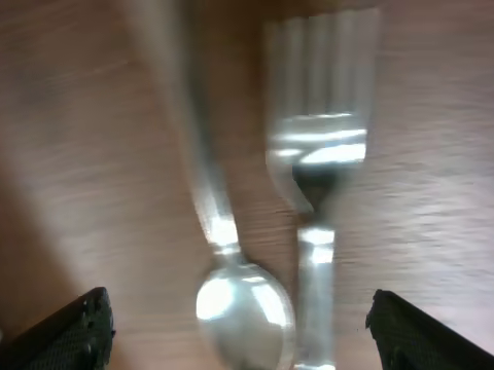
1. the loose steel fork located at [320, 207] less than 2.6 centimetres from the end effector fingertips
Yes or no?
No
2. Please estimate the fingertips' distance from the loose steel spoon located at [234, 299]. Report lengths in centimetres.
7
